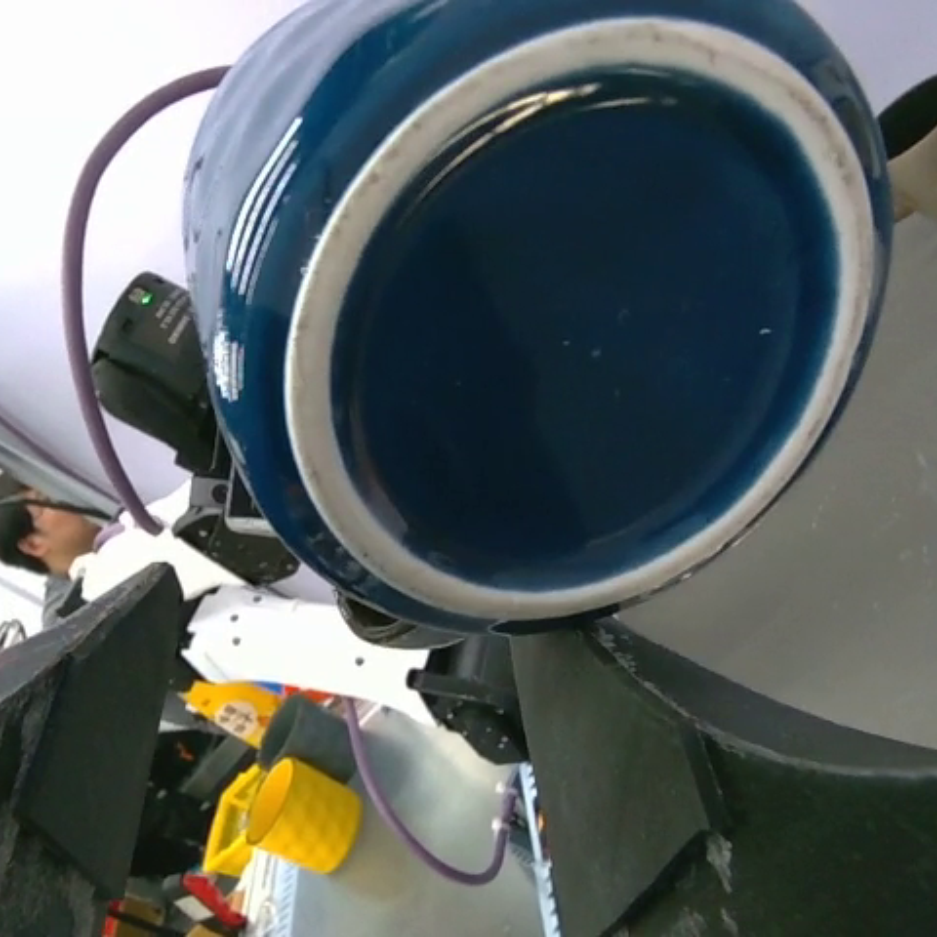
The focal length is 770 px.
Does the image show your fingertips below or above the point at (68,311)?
In the image, the fingertips are below the point at (68,311).
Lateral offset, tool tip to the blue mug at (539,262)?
From here, 0.9 inches right.
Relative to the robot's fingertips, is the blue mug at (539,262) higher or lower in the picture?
The blue mug at (539,262) is higher in the picture.
